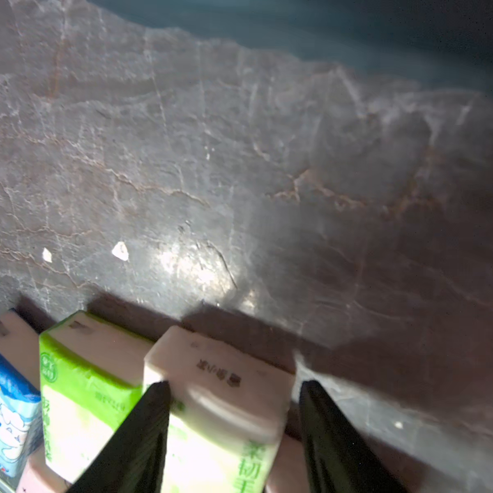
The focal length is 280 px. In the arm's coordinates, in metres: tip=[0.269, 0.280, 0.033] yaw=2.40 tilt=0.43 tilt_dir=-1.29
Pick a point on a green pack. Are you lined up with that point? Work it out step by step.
Green pack: at (222, 402)
Going straight down, the gripper lands at: (232, 399)
Gap right in the picture ≈ -0.002 m
Gap up in the picture ≈ 0.002 m
Picture right, in the arm's axes = (cos(yaw), sin(yaw)) = (cos(2.40), sin(2.40)) = (-0.737, 0.675)
Picture up, in the arm's axes = (-sin(yaw), cos(yaw)) = (-0.675, -0.737)
Move = gap right × picture right + gap up × picture up = -0.002 × (-0.737, 0.675) + 0.002 × (-0.675, -0.737) = (0.000, -0.003) m
Goal = tip + move = (0.269, 0.280) + (0.000, -0.003) = (0.269, 0.277) m
Distance to move = √(0.000² + (-0.003)²) = 0.003 m
Lined up (within 0.02 m)? 0.003 < 0.02, so yes
